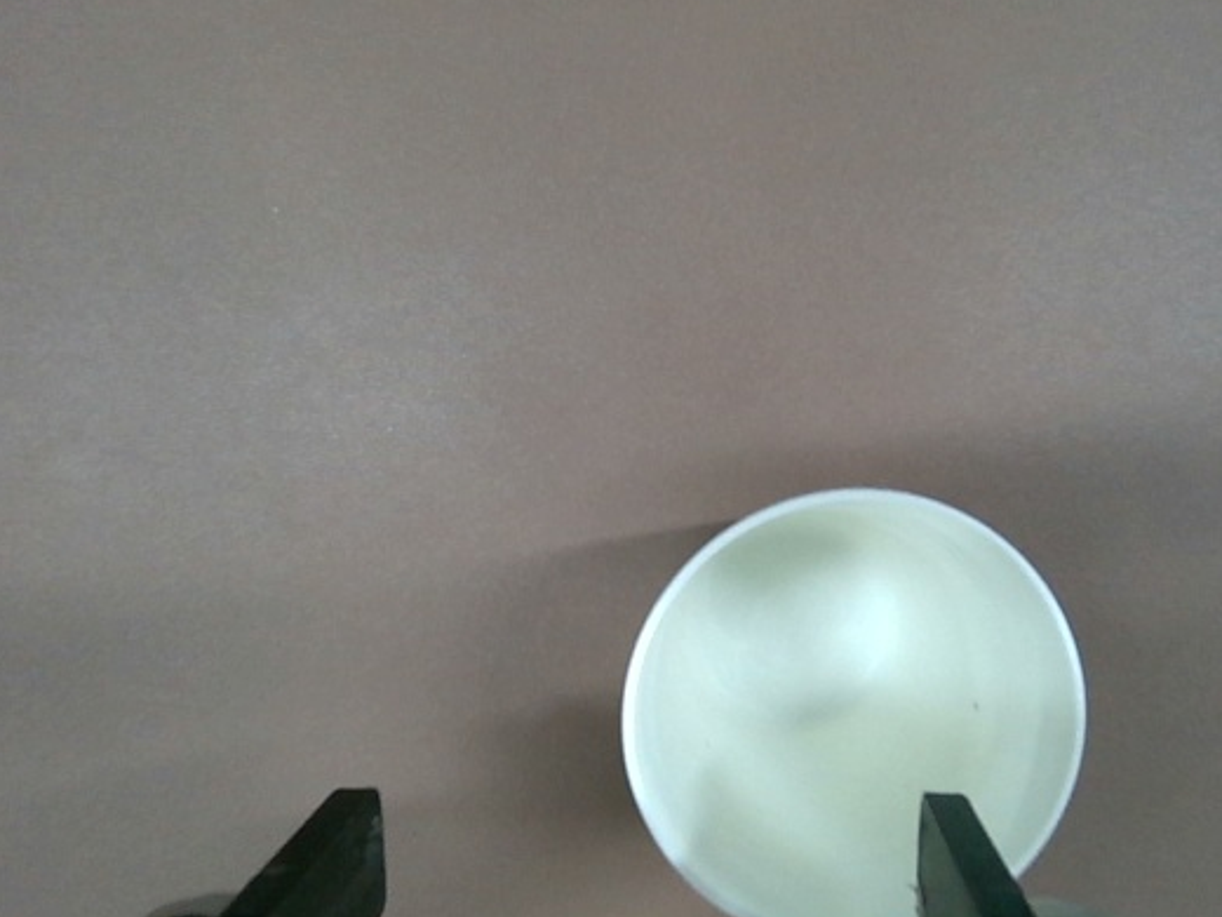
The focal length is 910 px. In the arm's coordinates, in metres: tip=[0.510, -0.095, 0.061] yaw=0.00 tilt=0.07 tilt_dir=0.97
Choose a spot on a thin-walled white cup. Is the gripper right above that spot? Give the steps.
Thin-walled white cup: at (858, 652)
Spot straight below the gripper: (657, 734)
Gap right in the image ≈ 0.051 m
Gap up in the image ≈ 0.021 m
Image right, in the arm's axes = (cos(yaw), sin(yaw)) = (cos(0.00), sin(0.00)) = (1.000, 0.000)
Image up, in the arm's axes = (-sin(yaw), cos(yaw)) = (0.000, 1.000)
Move = gap right × image right + gap up × image up = 0.051 × (1.000, 0.000) + 0.021 × (0.000, 1.000) = (0.051, 0.021) m
New position = tip + move = (0.510, -0.095) + (0.051, 0.021) = (0.561, -0.074) m
Distance to move = √(0.051² + 0.021²) = 0.055 m
Lined up (within 0.02 m)? 0.055 ≥ 0.02, so no
